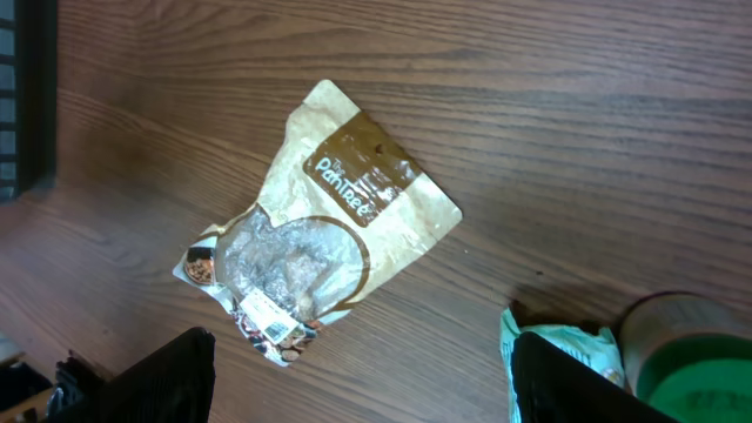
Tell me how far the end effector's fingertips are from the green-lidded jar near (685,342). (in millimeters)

170 millimeters

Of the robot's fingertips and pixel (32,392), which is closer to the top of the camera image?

the robot's fingertips

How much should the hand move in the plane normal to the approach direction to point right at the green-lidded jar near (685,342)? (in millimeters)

right: 146 millimeters; down: 59 millimeters

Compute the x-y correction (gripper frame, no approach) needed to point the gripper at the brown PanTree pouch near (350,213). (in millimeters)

left: 18 millimeters; down: 54 millimeters

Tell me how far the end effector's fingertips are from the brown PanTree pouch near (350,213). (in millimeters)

203 millimeters

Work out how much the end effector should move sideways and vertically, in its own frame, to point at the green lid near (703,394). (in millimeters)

right: 141 millimeters; down: 67 millimeters

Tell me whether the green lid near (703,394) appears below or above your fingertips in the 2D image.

below

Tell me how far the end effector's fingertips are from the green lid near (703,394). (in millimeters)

162 millimeters

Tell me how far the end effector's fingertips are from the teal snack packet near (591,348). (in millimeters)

185 millimeters

